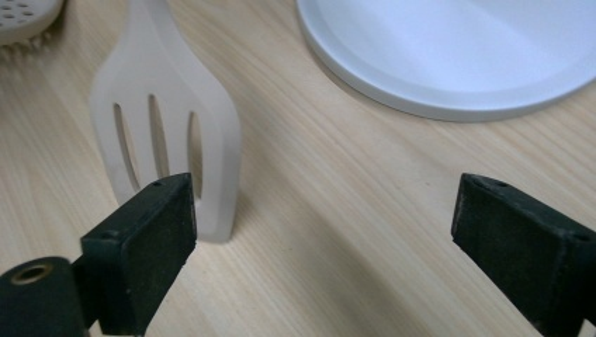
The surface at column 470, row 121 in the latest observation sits 17.1cm from the camera.
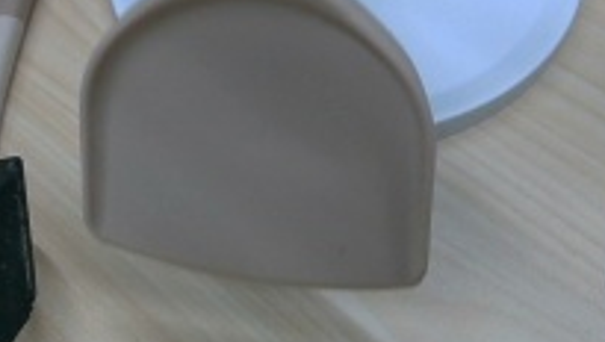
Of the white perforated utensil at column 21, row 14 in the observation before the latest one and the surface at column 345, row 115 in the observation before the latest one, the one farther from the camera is the white perforated utensil at column 21, row 14 in the observation before the latest one.
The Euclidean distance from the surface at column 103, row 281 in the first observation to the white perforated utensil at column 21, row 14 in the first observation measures 26.1cm.
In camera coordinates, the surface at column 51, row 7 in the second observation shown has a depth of 27.9cm.
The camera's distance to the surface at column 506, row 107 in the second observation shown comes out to 25.4cm.
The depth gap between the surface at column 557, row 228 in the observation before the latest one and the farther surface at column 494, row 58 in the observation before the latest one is 10.8cm.
